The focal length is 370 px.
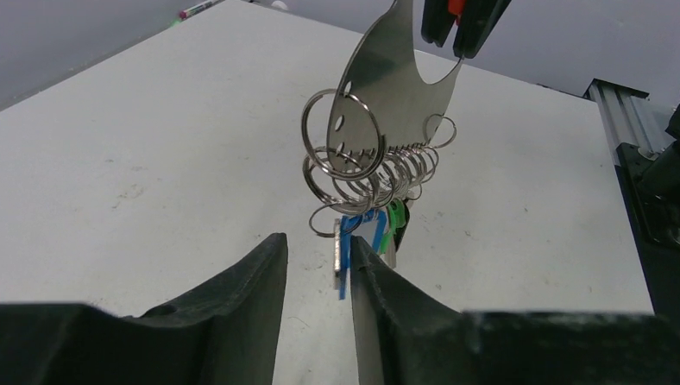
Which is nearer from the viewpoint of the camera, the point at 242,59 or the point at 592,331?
the point at 592,331

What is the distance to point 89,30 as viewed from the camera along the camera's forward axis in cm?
51.5

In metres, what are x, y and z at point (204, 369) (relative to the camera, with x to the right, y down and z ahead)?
(-0.019, 0.025, 0.052)

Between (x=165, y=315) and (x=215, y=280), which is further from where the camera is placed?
(x=215, y=280)

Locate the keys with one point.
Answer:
[372, 234]

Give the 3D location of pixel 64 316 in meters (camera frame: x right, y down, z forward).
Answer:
(-0.024, 0.011, 0.032)

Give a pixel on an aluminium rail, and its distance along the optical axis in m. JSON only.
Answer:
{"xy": [631, 117], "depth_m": 0.620}

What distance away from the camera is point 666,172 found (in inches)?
17.30

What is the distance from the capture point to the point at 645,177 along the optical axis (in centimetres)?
46.6

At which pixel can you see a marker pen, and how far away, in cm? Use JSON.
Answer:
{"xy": [199, 7], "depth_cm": 70.6}

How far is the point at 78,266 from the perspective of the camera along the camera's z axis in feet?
0.95

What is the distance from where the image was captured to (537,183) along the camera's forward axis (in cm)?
45.8

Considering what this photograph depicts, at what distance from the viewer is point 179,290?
0.952 ft

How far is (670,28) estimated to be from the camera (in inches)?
23.94

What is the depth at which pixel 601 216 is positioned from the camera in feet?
1.42

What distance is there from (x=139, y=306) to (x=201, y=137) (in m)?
0.21

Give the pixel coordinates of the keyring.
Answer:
(389, 83)

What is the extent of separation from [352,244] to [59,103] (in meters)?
0.47

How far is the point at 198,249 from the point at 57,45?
385mm

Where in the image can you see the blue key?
[344,255]

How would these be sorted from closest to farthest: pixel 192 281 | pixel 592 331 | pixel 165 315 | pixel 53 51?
1. pixel 592 331
2. pixel 165 315
3. pixel 192 281
4. pixel 53 51

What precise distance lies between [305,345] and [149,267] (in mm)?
144
